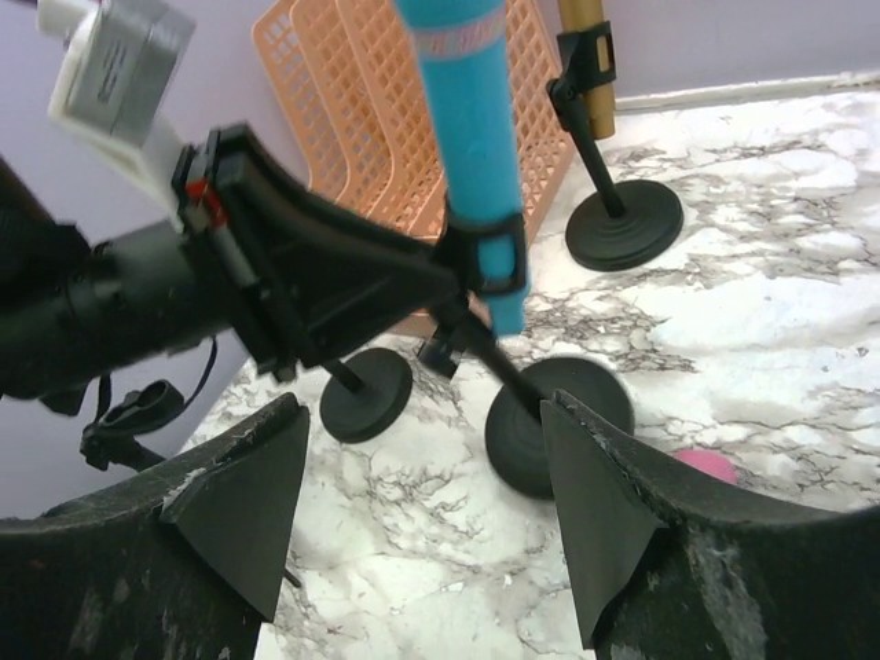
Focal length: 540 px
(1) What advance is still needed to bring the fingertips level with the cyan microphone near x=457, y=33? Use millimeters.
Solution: 111 millimeters
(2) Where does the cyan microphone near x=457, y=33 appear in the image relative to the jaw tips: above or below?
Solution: above
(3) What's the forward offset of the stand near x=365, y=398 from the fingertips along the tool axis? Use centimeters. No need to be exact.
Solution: 22 centimeters
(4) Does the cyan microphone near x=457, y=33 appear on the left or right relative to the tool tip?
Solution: right
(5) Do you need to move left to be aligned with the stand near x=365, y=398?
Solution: yep
